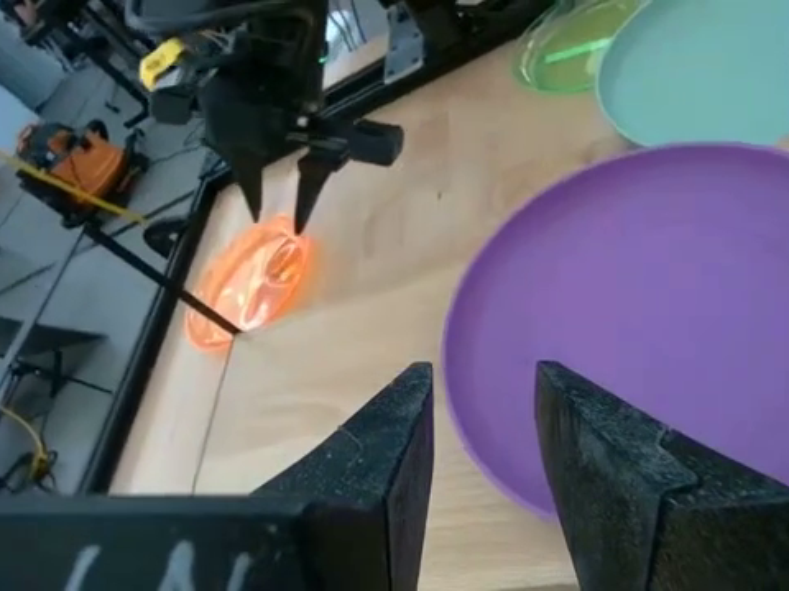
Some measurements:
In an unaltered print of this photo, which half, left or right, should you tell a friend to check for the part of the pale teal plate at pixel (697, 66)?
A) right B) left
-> A
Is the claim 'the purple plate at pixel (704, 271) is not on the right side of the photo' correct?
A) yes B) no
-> B
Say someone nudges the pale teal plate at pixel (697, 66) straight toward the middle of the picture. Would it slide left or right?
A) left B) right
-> A
